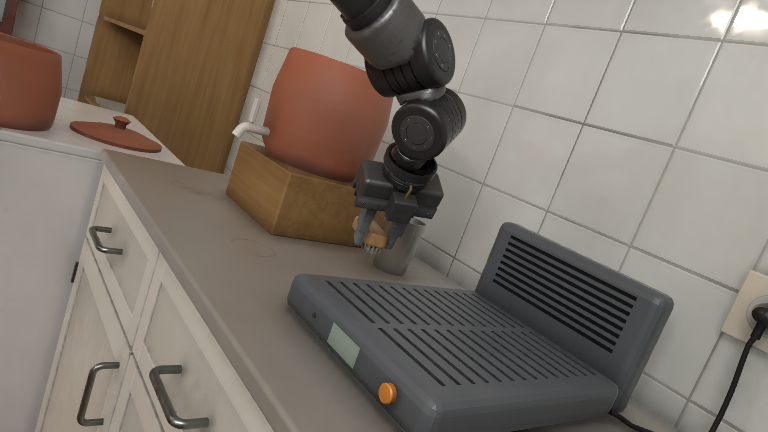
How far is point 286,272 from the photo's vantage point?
0.734 metres

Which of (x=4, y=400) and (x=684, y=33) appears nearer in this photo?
(x=684, y=33)

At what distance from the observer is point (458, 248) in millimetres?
1013

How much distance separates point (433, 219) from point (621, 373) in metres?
0.511

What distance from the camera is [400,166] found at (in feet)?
2.167

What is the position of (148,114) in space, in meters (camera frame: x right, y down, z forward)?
(-0.746, -0.321, 1.692)

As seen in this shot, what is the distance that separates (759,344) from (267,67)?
1549 millimetres

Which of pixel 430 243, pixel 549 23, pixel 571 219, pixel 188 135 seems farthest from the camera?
pixel 188 135

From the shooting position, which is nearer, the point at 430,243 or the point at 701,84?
the point at 701,84

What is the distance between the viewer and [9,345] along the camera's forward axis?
1107 millimetres

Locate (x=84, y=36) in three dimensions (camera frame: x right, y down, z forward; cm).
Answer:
(-130.8, -78.4, 233.5)

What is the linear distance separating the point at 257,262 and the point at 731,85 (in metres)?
0.670

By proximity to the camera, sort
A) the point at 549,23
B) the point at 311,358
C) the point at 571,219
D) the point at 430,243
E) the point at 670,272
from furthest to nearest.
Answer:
the point at 430,243
the point at 549,23
the point at 571,219
the point at 670,272
the point at 311,358

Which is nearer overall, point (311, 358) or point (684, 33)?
point (311, 358)

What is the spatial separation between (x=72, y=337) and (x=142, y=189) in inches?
15.39

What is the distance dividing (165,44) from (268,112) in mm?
924

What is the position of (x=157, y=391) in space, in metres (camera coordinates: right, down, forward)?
(-0.235, 0.182, 0.554)

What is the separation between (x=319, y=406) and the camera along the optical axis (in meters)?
0.448

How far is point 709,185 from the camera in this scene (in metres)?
0.700

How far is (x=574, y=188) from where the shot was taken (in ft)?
2.781

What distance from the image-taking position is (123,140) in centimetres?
117.9

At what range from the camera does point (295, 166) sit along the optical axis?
918mm

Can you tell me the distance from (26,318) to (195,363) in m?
0.745
